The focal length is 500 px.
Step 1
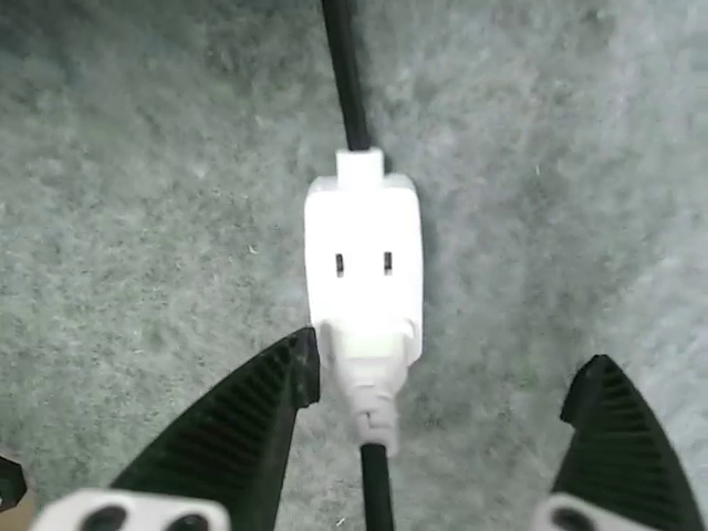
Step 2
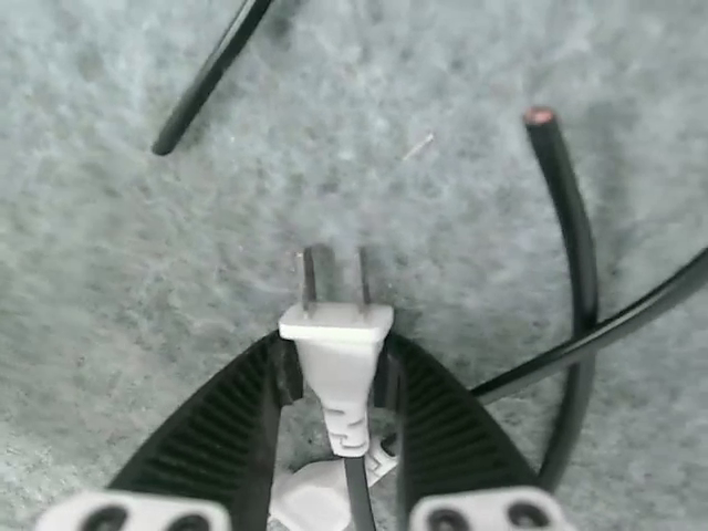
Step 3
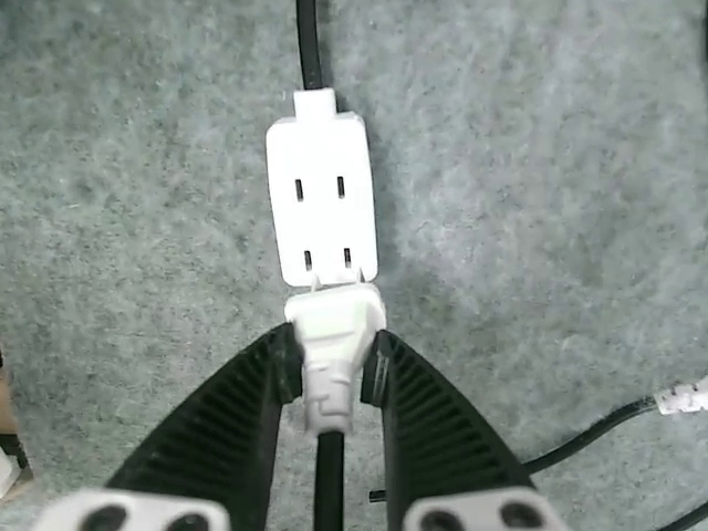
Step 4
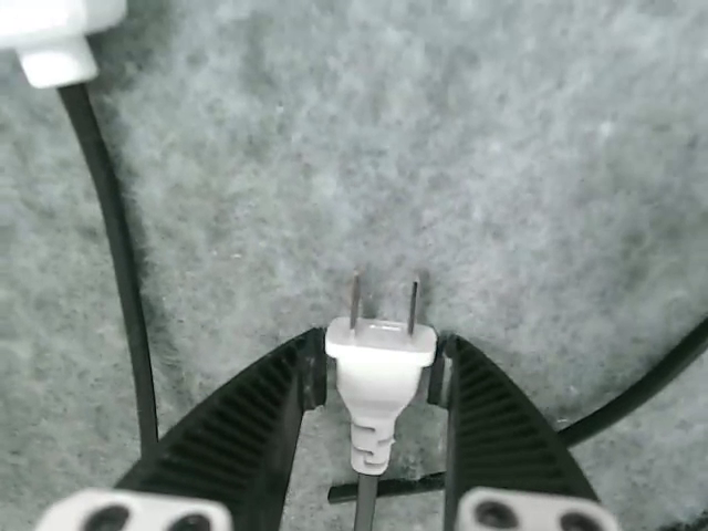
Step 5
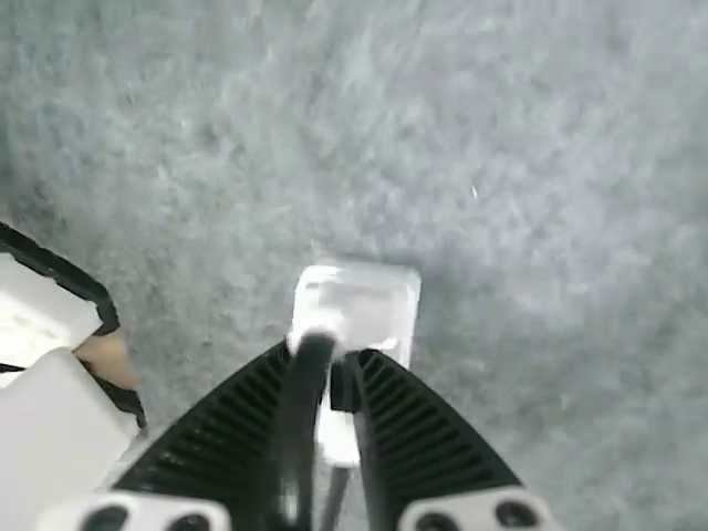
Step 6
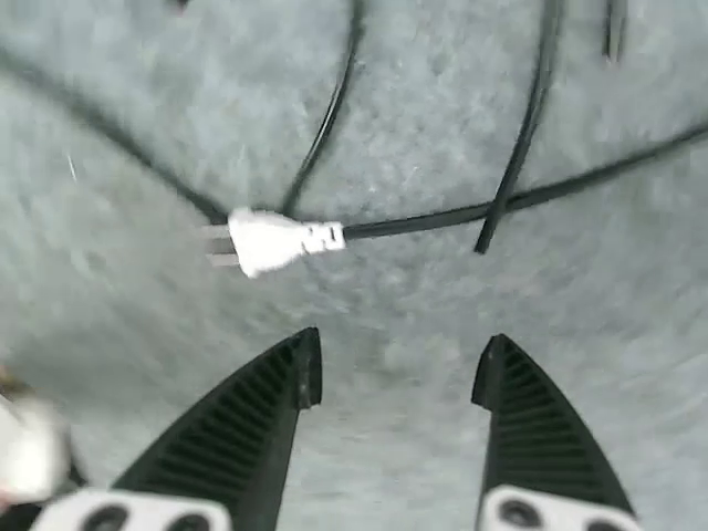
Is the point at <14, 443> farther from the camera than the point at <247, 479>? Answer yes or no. yes
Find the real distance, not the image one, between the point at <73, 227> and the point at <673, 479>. 11.4 inches
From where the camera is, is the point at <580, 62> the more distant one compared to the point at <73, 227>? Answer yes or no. no
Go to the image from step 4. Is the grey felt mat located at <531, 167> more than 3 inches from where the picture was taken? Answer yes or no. yes
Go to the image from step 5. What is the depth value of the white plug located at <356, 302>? 5.0 inches
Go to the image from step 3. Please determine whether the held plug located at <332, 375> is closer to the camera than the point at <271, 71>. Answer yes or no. yes
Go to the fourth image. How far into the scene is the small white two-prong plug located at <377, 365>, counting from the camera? 4.5 inches
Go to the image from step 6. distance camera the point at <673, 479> 9.4 inches
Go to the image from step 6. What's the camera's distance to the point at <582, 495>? 3.1 inches
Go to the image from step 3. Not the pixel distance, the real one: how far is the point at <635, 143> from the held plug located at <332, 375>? 4.6 inches
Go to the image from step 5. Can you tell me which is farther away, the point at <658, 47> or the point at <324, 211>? the point at <324, 211>
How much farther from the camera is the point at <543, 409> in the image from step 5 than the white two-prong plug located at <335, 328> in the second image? 1.9 inches
